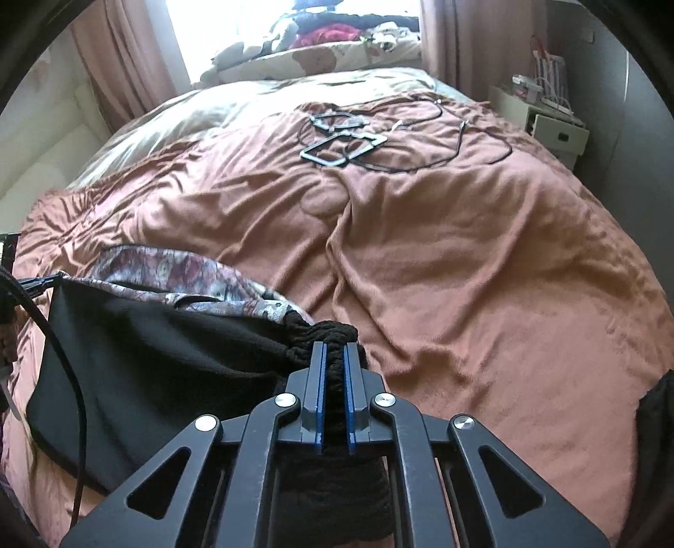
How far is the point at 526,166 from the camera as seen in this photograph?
0.850ft

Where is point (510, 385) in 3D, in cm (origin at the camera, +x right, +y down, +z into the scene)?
(13.3, 7.7, 15.4)

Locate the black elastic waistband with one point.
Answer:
(324, 332)

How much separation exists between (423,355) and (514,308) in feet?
0.325

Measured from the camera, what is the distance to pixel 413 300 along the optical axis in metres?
0.219

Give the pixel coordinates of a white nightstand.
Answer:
[543,122]

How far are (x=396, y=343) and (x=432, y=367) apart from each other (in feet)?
0.112

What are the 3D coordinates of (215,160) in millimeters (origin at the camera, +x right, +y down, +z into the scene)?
(-225, -233, 426)

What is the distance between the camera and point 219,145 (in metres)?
0.484

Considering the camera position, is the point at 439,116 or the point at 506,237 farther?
the point at 439,116

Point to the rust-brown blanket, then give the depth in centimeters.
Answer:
(463,252), 23.1 centimeters

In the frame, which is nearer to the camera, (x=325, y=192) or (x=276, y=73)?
(x=325, y=192)

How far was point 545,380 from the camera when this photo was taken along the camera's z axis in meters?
0.144

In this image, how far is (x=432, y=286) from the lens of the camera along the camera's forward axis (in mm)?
224

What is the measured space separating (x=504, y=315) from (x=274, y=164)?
1.167 ft

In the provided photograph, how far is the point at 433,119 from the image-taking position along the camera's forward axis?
1.317 ft

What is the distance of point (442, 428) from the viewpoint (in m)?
0.068

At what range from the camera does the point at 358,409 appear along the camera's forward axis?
75 millimetres

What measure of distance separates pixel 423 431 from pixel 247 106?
0.844 m

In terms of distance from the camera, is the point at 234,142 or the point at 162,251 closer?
the point at 162,251
